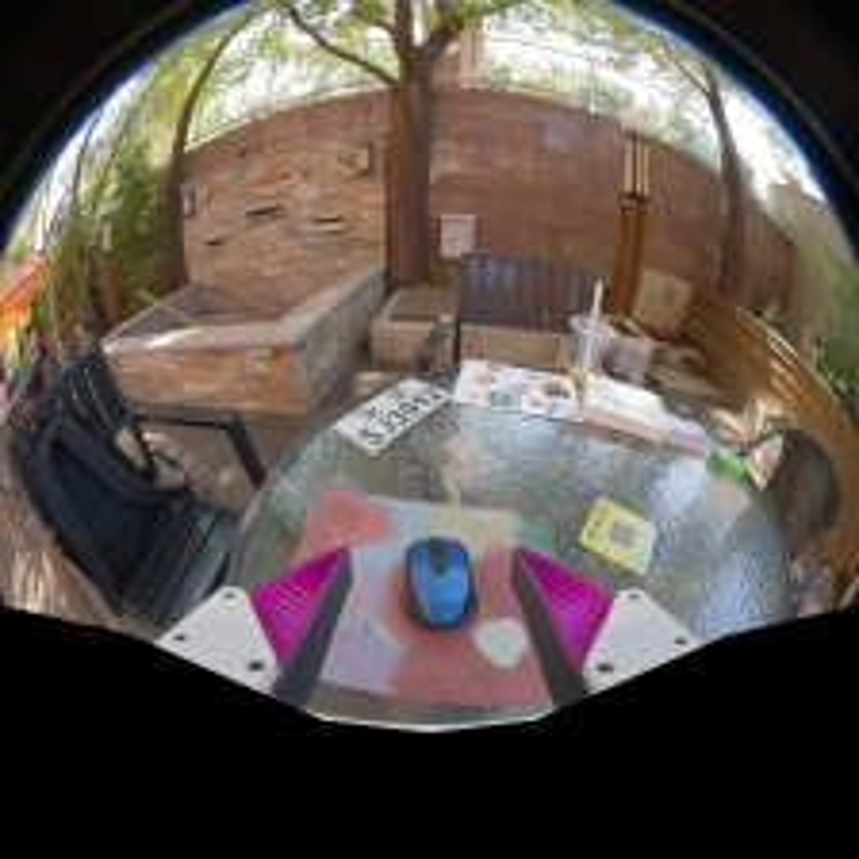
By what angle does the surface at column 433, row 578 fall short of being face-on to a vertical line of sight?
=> 7°.
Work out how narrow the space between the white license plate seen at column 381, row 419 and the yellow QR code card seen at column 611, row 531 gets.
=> 0.262 meters.
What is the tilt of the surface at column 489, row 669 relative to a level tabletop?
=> 1°.
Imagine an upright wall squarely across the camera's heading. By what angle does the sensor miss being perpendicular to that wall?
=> 52°.
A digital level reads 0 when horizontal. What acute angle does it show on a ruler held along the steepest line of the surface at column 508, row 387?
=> 2°.
